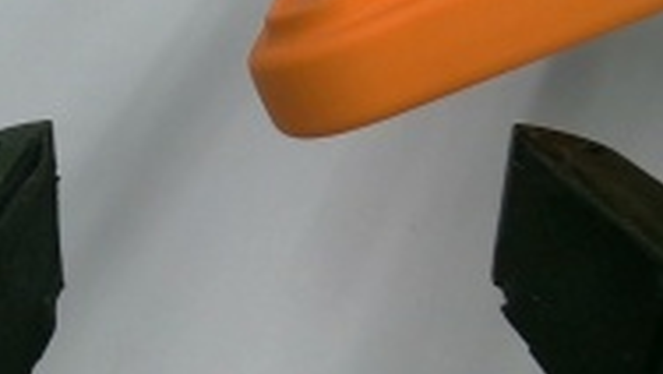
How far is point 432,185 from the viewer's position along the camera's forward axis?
0.312 m

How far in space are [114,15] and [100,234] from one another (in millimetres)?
91

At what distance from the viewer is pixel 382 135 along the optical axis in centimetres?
31.4

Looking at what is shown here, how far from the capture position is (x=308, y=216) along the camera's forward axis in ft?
0.967

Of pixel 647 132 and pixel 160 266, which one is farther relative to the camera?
pixel 647 132

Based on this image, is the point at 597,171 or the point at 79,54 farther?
the point at 79,54

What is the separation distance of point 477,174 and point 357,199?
5.2 centimetres

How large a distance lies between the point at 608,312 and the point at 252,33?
248 millimetres

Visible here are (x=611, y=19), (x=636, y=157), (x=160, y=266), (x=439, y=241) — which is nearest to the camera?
(x=611, y=19)

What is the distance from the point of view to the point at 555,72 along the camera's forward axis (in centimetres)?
34.6

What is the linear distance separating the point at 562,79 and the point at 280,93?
0.276 metres

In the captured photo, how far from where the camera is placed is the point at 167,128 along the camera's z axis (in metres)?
0.291

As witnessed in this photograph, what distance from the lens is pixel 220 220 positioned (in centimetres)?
28.5

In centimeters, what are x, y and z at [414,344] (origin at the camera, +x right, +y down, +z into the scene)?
(2.9, 5.8, 29.0)

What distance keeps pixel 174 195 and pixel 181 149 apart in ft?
0.061

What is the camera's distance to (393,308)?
11.49 inches

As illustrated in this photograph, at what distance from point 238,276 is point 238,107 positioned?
6.8 centimetres

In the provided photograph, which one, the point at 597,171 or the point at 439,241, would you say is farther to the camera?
the point at 439,241

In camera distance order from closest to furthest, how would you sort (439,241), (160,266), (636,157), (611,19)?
(611,19), (160,266), (439,241), (636,157)

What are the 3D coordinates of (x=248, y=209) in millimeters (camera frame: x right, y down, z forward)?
(-32, 9, 289)

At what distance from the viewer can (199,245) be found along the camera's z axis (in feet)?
0.918

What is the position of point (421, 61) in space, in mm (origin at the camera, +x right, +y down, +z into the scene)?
(10, -14, 87)

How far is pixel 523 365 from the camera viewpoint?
0.298 meters
